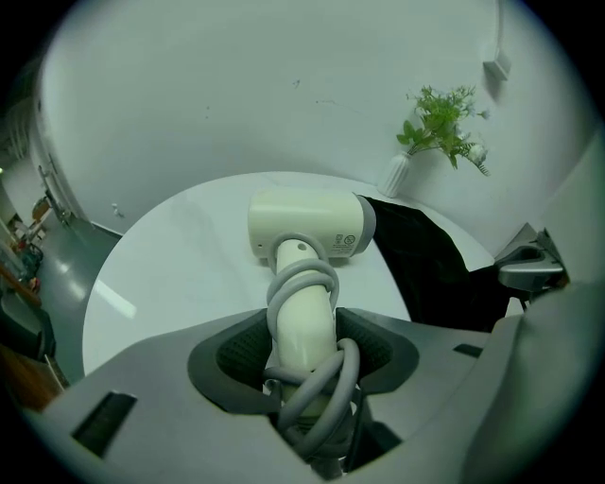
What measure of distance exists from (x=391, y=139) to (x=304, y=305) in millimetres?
443

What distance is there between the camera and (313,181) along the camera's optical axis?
0.328 m

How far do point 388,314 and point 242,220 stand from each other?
0.230 metres

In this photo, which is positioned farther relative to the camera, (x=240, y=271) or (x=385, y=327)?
(x=240, y=271)

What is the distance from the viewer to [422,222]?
0.924 feet

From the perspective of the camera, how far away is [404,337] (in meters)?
0.054

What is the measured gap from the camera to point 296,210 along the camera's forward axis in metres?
0.127

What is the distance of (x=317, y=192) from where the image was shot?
0.138 metres

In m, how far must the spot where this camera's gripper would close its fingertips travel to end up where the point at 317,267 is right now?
0.033

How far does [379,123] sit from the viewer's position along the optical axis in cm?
27.6

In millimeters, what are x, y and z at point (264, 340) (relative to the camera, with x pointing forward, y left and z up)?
(97, 30, -78)

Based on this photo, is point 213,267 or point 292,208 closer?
point 292,208

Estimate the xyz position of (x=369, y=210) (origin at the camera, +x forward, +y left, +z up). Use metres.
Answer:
(0.138, -0.068, 0.032)

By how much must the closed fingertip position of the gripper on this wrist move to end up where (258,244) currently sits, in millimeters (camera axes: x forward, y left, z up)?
(23, 50, 51)

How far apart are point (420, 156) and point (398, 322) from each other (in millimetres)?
477

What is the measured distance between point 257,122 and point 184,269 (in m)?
0.385

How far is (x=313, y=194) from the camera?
0.446ft

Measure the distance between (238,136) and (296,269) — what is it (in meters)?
0.425

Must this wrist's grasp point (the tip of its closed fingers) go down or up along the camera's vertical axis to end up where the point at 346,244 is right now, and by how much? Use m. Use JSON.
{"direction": "up", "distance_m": 0.050}

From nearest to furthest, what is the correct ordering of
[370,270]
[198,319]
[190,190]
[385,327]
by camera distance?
1. [385,327]
2. [198,319]
3. [370,270]
4. [190,190]

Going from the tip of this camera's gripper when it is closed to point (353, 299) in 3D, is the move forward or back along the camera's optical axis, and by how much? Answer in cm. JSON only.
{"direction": "forward", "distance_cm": 3.8}

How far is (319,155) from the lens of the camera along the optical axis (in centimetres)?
35.7

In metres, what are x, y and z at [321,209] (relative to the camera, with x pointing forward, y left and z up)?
(0.129, -0.018, 0.030)

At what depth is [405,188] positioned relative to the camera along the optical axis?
0.389 metres

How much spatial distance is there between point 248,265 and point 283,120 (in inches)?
14.37

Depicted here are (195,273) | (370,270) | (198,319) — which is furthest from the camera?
(370,270)
